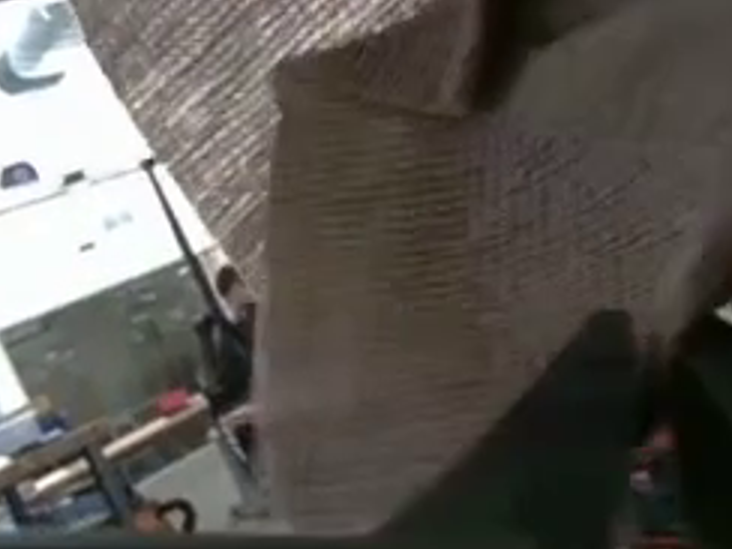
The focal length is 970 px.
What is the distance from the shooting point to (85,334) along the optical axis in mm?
4640

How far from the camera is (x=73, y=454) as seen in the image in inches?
171.35

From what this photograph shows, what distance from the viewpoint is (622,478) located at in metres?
0.066

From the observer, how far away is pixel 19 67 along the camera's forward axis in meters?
4.613

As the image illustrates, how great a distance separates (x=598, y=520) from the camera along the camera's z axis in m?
0.060

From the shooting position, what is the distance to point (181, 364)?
4733 mm

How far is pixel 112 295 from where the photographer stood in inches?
184.85

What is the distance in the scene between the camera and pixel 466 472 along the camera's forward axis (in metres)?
0.068

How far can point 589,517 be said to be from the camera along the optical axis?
6.1 cm

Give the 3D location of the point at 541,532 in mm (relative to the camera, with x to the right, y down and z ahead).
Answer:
(11, 16, 60)
